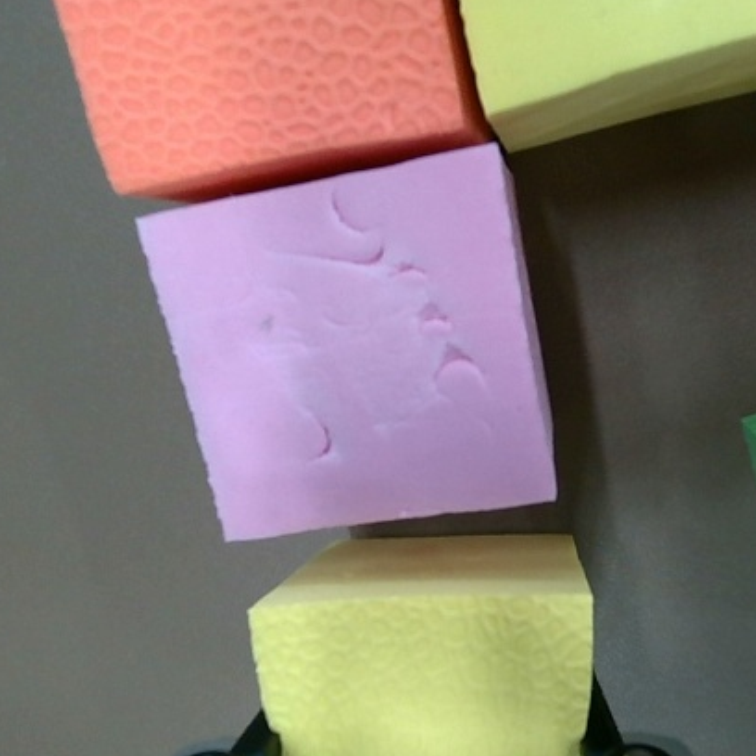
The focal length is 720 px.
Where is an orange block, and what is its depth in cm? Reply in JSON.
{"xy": [217, 88], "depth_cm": 11.1}
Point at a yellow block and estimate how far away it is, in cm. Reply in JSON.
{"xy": [423, 662], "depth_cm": 12.1}
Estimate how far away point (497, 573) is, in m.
0.132
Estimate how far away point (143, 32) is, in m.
0.110
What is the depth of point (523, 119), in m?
0.122
